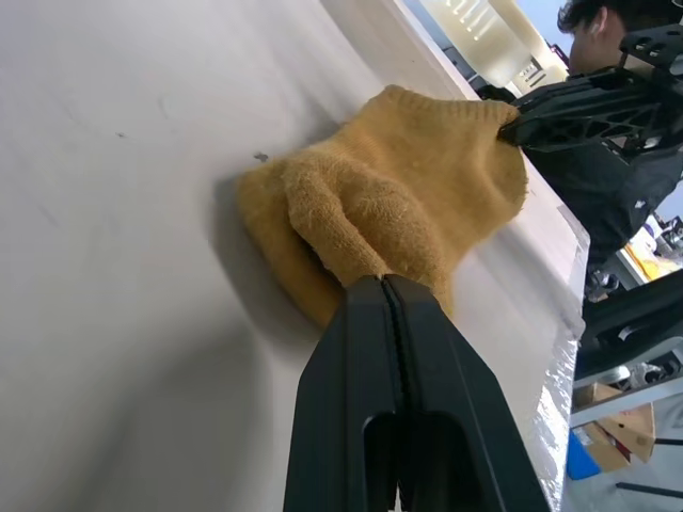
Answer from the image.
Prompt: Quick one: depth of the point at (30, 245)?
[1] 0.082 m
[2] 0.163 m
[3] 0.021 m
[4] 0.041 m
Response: 1

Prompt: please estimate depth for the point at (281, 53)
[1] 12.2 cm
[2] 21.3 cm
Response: 2

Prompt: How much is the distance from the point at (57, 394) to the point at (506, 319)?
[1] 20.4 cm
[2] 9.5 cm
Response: 1

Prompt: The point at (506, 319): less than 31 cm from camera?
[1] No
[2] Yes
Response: 2

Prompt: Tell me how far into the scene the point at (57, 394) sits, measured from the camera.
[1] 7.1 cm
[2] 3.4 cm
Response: 1

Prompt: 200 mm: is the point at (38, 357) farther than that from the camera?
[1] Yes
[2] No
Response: 2

